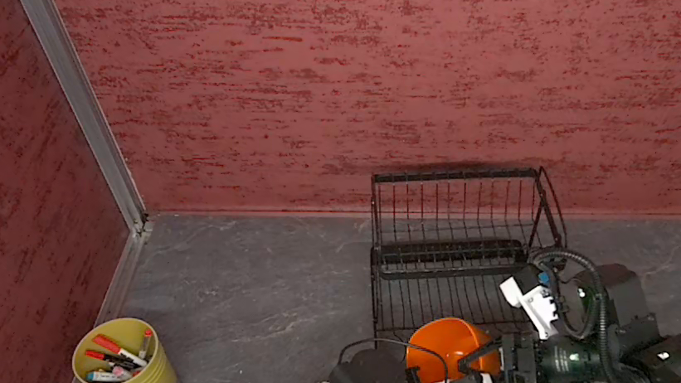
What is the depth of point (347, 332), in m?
1.058
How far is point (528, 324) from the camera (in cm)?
71.1
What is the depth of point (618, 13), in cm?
93.6
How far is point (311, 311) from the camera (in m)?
1.082
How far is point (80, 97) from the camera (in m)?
1.026
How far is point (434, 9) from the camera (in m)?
0.920
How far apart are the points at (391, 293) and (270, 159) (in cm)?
35.7
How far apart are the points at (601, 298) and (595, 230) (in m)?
0.659
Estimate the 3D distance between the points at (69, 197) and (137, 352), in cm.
33.0
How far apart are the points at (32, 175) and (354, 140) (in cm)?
53.0
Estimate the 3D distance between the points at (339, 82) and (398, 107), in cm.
11.3
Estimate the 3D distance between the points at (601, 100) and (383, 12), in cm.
41.6
